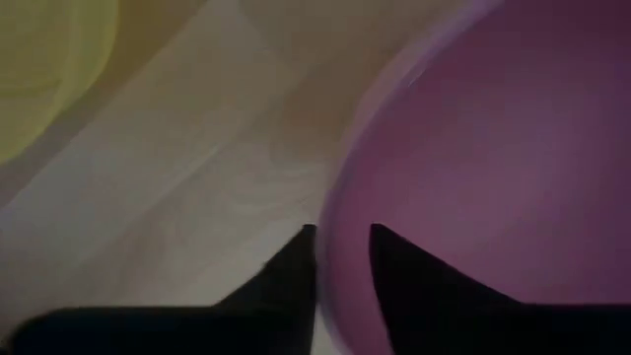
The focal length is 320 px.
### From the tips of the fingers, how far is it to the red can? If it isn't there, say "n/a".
n/a

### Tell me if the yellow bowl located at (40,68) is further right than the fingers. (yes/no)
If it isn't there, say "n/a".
no

